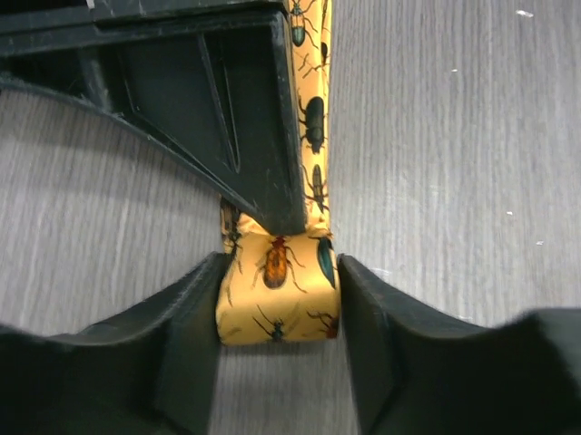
The range offset of the spot at pixel x=40, y=244 beyond the spot at pixel x=540, y=386 is 5 inches.
The photo places the spot at pixel x=324, y=348 at a depth of 6 inches.
The spot at pixel x=548, y=100 is at a depth of 7 inches.
The actual distance between the spot at pixel x=500, y=25 and the spot at pixel x=548, y=100 is close to 2 inches.
Depth comparison of the spot at pixel x=500, y=25 and the spot at pixel x=400, y=306: the farther is the spot at pixel x=500, y=25.
Straight-line distance, the spot at pixel x=454, y=168 to the spot at pixel x=540, y=386: 6 inches.
